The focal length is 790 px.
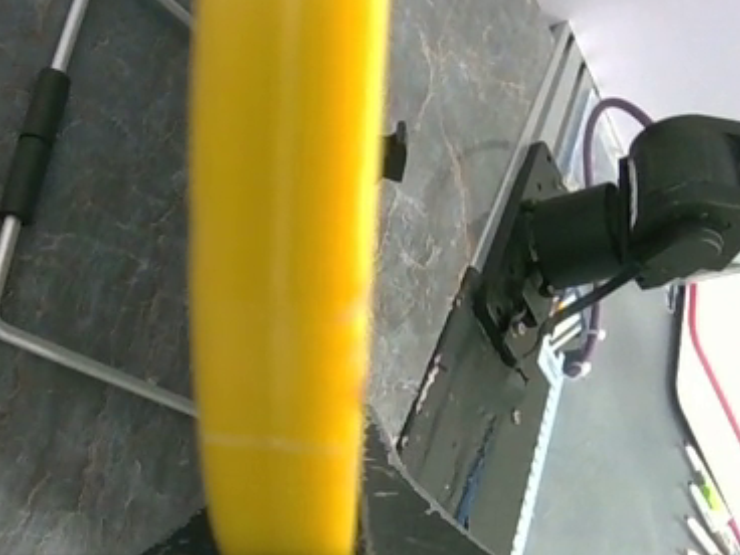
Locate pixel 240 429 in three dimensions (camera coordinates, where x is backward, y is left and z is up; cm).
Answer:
(-5.8, 1.0, -1.1)

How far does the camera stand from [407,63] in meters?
0.48

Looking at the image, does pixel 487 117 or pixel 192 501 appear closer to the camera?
pixel 192 501

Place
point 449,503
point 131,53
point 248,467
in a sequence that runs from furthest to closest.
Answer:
1. point 449,503
2. point 131,53
3. point 248,467

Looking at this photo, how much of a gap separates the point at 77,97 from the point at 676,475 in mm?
671

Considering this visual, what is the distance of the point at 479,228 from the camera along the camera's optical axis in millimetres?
512

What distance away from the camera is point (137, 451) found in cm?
25.3

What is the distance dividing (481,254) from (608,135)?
35.6cm

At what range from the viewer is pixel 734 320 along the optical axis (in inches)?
41.83

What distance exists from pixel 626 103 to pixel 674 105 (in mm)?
76

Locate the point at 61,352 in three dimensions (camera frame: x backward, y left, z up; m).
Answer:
(-0.238, 0.095, -0.023)

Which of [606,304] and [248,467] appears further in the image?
[606,304]

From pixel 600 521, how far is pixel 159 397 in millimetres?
411

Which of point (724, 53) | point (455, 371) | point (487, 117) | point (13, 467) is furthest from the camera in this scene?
point (724, 53)

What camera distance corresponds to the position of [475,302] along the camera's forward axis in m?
0.48

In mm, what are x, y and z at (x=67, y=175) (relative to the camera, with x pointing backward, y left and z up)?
(-255, 99, 33)

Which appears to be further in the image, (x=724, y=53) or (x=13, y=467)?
(x=724, y=53)

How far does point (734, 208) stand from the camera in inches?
17.44

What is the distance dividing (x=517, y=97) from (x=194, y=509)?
451 mm

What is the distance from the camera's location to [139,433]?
255 mm

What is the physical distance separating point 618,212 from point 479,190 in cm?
8.8

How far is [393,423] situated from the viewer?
15.06 inches

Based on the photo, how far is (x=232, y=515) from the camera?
0.06 m
